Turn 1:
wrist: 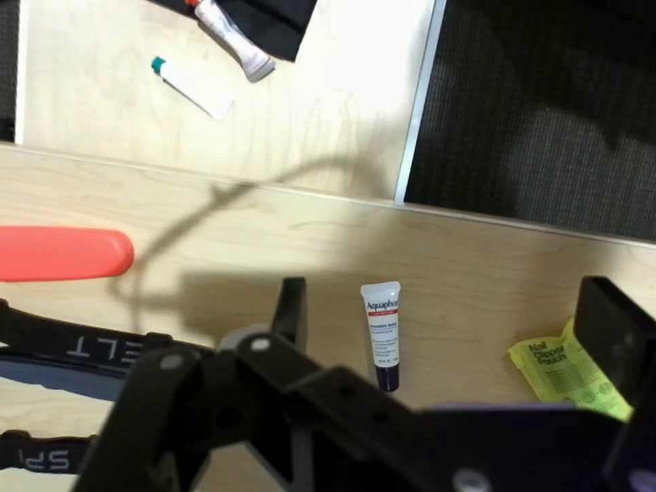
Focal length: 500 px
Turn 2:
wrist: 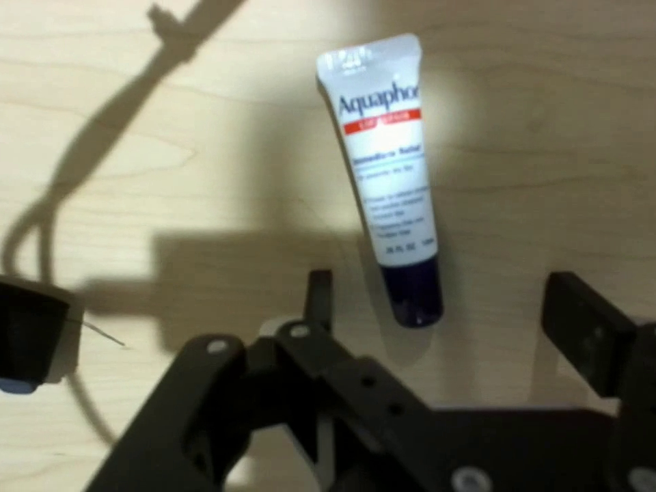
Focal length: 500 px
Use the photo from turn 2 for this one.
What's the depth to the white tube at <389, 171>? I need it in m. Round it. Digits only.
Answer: 0.14
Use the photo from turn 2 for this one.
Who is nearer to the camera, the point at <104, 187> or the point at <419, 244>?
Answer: point at <419, 244>
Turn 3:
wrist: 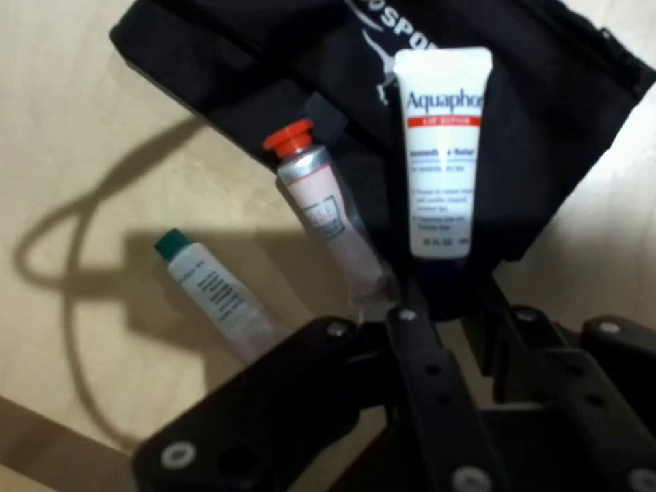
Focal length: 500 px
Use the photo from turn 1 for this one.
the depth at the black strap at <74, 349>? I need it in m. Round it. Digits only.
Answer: 0.38
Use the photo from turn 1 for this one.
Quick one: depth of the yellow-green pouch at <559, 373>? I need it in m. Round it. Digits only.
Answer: 0.36
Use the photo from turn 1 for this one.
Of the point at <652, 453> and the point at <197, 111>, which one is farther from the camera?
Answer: point at <197, 111>
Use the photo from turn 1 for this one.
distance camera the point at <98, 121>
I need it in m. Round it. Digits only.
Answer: 0.45
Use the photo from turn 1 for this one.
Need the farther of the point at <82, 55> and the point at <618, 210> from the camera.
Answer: point at <618, 210>
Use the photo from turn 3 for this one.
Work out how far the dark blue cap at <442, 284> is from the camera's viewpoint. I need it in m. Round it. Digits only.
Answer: 0.16
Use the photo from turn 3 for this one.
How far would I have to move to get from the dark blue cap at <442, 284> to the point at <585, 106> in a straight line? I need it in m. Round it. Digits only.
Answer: 0.07
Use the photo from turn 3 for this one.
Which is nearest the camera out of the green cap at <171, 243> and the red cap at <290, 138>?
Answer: red cap
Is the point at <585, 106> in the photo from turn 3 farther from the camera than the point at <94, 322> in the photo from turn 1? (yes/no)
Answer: No.
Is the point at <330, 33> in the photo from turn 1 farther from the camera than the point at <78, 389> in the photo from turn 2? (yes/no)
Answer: Yes.
